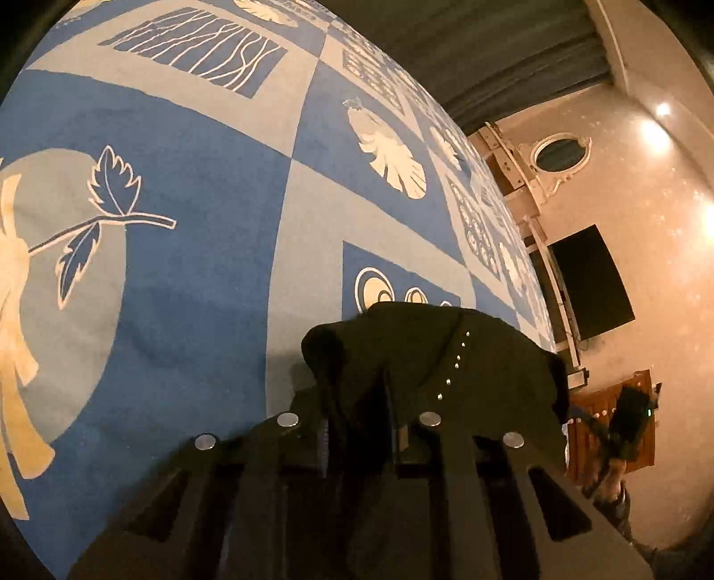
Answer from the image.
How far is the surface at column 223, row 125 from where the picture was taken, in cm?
Roughly 10.4 cm from the viewpoint.

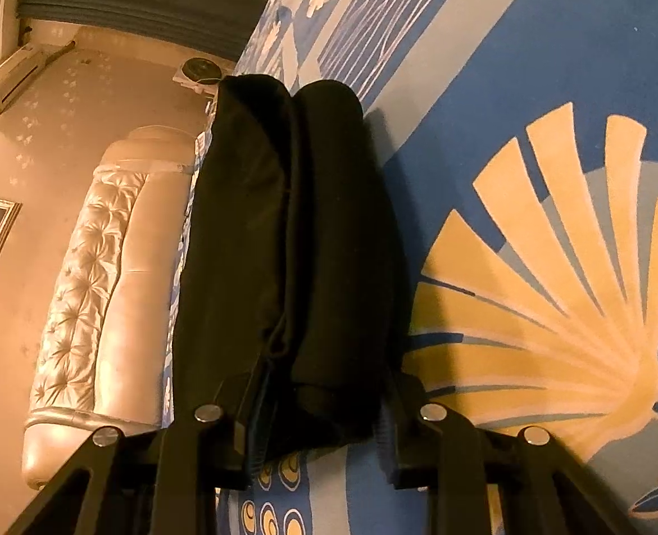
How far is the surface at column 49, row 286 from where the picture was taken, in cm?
Roughly 138.0 cm from the viewpoint.

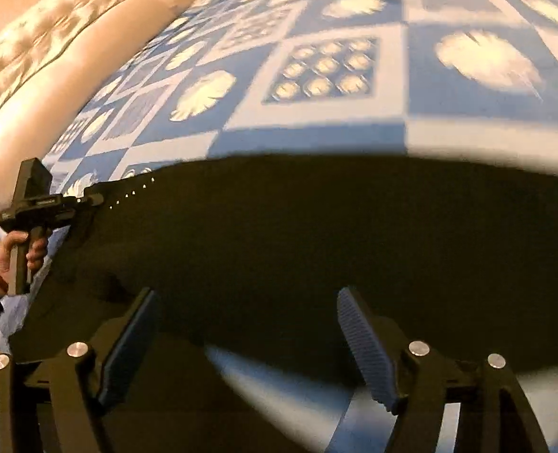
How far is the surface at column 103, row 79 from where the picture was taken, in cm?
Roughly 98.1 cm from the viewpoint.

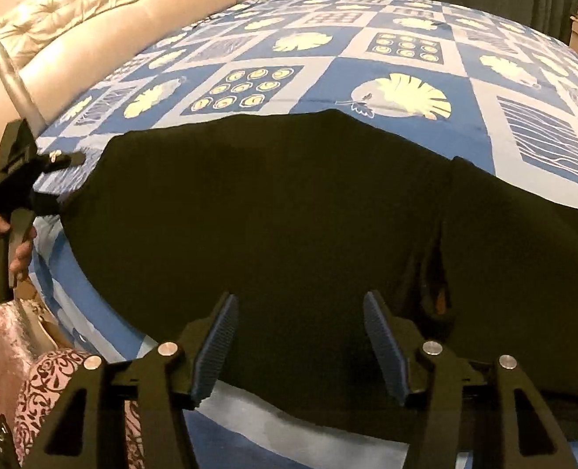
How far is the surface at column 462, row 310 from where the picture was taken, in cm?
Roughly 13.4 cm from the viewpoint.

